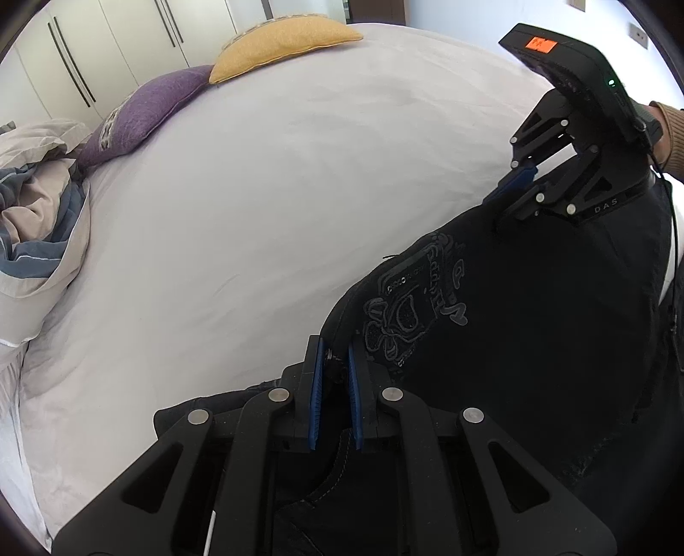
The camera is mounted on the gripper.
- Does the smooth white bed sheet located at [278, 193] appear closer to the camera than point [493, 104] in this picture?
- Yes.
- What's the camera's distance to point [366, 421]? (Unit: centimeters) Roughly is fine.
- That's 7 centimeters.
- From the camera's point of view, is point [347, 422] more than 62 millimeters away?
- Yes.
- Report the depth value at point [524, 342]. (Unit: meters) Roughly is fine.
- 0.17 meters or so.
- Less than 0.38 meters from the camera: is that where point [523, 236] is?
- Yes.
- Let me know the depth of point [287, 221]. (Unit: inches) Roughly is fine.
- It's roughly 11 inches from the lens.
